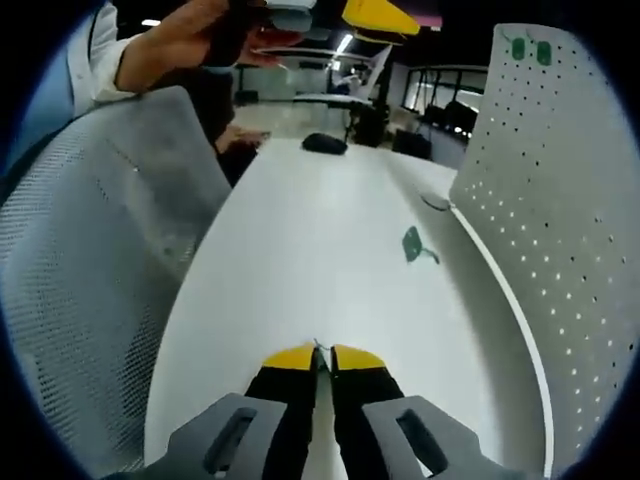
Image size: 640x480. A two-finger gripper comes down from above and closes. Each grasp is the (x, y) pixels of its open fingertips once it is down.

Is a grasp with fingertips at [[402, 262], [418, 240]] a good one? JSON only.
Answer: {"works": false, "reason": "slips"}

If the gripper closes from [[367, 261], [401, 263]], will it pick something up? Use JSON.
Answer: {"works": false, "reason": "misses"}

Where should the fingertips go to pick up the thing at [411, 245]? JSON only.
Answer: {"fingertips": [[400, 227], [421, 272]]}

